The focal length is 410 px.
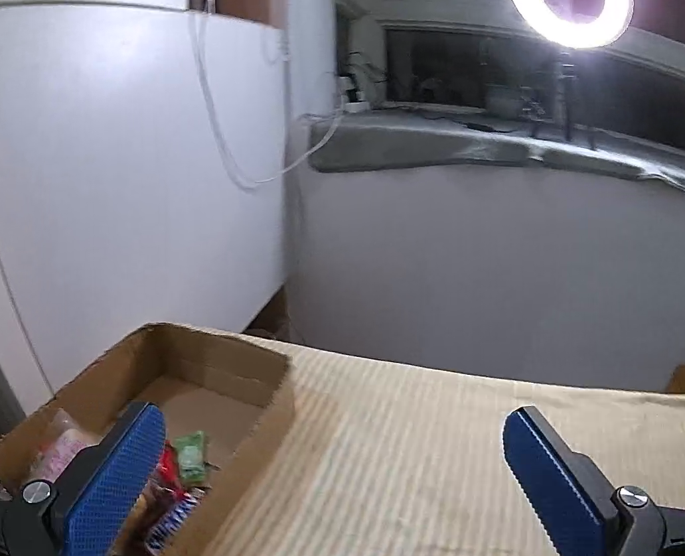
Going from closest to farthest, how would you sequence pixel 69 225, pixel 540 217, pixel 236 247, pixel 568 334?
pixel 69 225, pixel 236 247, pixel 540 217, pixel 568 334

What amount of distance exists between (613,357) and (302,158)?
0.816m

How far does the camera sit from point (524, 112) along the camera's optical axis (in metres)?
1.163

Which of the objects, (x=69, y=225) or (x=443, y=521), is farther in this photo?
(x=69, y=225)

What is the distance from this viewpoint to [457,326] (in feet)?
2.821

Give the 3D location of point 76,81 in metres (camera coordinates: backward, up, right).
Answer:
(-0.290, 0.186, -0.245)

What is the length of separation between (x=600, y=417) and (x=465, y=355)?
0.563m

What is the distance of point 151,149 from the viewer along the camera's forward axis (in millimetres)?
419

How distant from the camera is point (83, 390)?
0.294 metres

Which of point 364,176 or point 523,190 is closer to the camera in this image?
point 523,190

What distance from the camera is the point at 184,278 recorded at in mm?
526

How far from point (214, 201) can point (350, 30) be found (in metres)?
1.041

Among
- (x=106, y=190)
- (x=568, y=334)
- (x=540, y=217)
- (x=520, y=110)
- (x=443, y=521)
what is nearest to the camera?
(x=443, y=521)

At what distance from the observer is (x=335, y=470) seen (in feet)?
0.978

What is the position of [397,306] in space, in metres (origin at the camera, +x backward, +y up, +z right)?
(-0.880, -0.062, 0.120)

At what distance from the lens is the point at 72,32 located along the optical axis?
0.871 ft

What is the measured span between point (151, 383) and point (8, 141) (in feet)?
0.883

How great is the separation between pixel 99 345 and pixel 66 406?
4.29 inches

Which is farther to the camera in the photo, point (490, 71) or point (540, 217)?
point (490, 71)

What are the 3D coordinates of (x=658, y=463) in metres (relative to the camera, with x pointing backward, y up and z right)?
(-0.264, -0.166, 0.293)

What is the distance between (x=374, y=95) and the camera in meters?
1.315

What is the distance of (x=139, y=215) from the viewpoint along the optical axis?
419 mm

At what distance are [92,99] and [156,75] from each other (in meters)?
0.104
